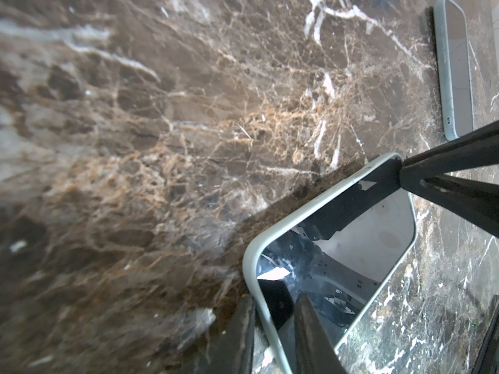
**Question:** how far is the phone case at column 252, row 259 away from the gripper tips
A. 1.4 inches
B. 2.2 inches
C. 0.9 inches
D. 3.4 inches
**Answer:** C

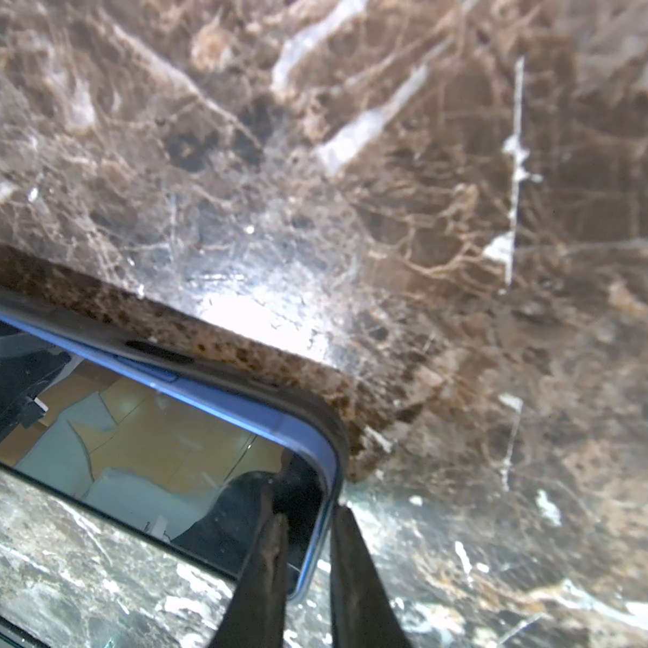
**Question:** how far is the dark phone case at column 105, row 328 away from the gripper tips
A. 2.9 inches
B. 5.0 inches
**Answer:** A

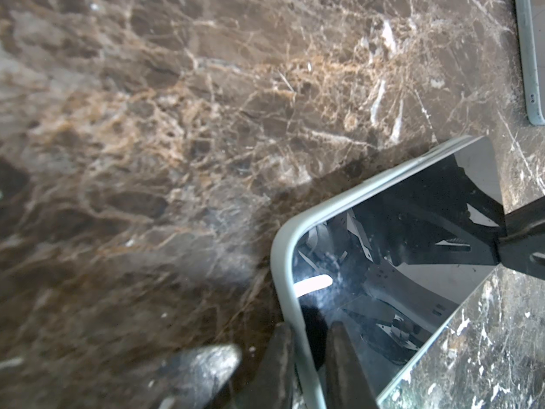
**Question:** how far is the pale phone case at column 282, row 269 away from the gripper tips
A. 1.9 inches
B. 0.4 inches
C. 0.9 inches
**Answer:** C

